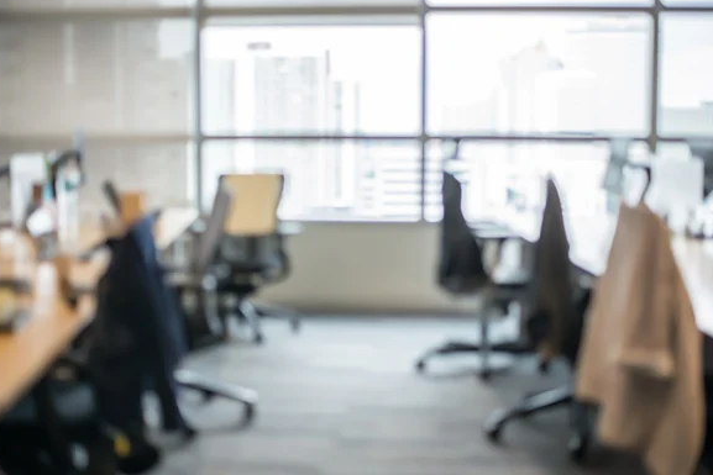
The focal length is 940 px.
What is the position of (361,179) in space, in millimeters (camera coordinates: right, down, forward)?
(35, -409, 6594)

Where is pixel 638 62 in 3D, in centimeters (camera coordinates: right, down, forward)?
(192, -119, 638)

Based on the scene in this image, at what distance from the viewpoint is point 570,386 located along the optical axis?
4152 mm

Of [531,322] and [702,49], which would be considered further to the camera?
[702,49]

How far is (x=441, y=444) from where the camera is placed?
3866 millimetres

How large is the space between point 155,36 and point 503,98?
2426 millimetres

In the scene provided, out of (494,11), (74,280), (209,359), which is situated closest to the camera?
(74,280)

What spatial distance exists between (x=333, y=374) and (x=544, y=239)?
179cm

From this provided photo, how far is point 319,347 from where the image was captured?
555 cm

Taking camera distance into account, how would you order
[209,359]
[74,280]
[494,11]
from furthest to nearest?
1. [494,11]
2. [209,359]
3. [74,280]

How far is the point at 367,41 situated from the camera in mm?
6513

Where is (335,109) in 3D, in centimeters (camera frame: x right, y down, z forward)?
(-15, -89, 651)

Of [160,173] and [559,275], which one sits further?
[160,173]

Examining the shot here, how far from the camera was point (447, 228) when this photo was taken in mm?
4819

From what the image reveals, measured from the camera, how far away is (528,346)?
385 cm

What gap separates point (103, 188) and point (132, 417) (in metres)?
3.53

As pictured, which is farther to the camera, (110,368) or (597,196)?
(597,196)

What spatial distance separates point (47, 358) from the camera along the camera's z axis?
245 centimetres

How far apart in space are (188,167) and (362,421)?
9.46ft

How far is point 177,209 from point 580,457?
358cm

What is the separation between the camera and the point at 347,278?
6.49 metres

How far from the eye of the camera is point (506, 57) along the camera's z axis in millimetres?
6455

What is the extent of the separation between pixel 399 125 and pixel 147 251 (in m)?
4.03
